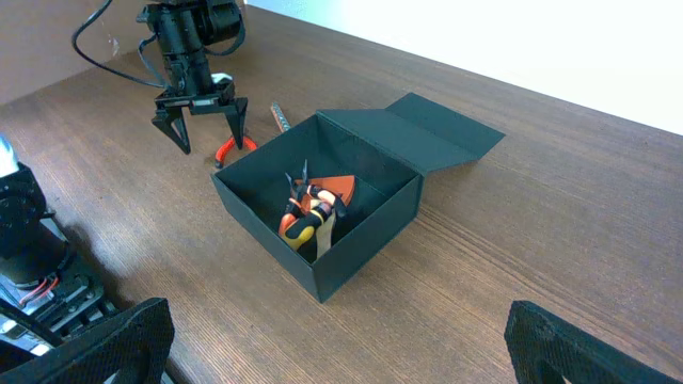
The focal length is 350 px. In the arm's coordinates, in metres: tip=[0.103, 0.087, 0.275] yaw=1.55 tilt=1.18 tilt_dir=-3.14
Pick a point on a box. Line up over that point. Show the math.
Box: at (390, 144)
Going straight down, the gripper lands: below the image
Offset right in the image: about 0.056 m
Offset up in the image: about 0.331 m
Image right, in the arm's axes = (cos(yaw), sin(yaw)) = (cos(1.55), sin(1.55)) = (0.021, 1.000)
Image up, in the arm's axes = (-sin(yaw), cos(yaw)) = (-1.000, 0.021)
Move = offset right * image right + offset up * image up = 0.056 * (0.021, 1.000) + 0.331 * (-1.000, 0.021) = (-0.330, 0.063) m
New position = tip + move = (0.103, 0.087) + (-0.330, 0.063) = (-0.227, 0.150) m
Length of the move = sqrt((-0.330)^2 + 0.063^2) = 0.336 m
Lined up to begin with (within 0.02 m)? 0.336 >= 0.02, so no
